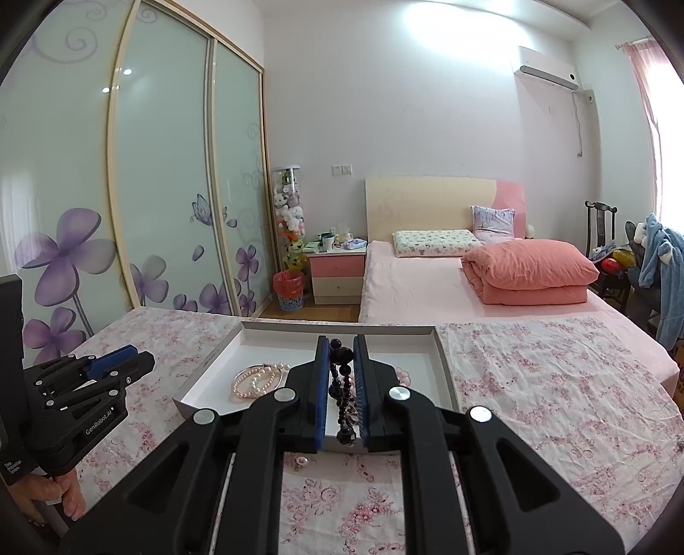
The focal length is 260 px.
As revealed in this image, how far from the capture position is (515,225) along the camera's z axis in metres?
1.946

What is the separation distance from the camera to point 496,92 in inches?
66.26

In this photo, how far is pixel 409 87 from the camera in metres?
1.821

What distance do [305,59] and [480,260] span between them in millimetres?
2296

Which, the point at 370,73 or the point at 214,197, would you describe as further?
the point at 370,73

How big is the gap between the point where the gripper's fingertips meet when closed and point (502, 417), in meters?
0.246

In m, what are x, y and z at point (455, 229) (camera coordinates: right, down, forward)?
(0.982, -0.407, 2.108)

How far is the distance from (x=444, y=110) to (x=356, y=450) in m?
2.474

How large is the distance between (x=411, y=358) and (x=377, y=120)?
2.192 metres

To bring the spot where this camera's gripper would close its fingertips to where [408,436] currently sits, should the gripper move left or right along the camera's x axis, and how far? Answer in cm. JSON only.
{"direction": "right", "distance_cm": 1.7}

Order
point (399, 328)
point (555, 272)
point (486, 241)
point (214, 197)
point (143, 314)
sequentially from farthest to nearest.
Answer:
point (486, 241), point (214, 197), point (555, 272), point (143, 314), point (399, 328)

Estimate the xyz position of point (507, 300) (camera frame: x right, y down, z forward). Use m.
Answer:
(0.770, 0.109, 1.048)

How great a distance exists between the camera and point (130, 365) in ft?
0.475

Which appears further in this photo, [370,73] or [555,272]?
[370,73]

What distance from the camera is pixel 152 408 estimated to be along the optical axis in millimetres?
261

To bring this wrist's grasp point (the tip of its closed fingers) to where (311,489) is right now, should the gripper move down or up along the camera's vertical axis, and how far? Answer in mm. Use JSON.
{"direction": "down", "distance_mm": 158}

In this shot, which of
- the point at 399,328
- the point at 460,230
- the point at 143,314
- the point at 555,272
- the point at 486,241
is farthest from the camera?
the point at 460,230

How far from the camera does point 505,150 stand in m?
1.866

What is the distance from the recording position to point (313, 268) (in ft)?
6.946

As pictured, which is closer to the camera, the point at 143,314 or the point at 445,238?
the point at 143,314

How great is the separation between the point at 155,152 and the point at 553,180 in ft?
10.401

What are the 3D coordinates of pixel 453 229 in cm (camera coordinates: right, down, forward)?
(96.8, -40.7, 211.4)

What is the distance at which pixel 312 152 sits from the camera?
2.142 metres

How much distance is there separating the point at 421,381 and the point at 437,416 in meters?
0.278

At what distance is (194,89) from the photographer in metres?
1.116

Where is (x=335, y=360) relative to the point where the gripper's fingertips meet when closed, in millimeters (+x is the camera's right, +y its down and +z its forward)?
(-4, 2, -12)

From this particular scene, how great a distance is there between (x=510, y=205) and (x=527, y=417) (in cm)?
229.9
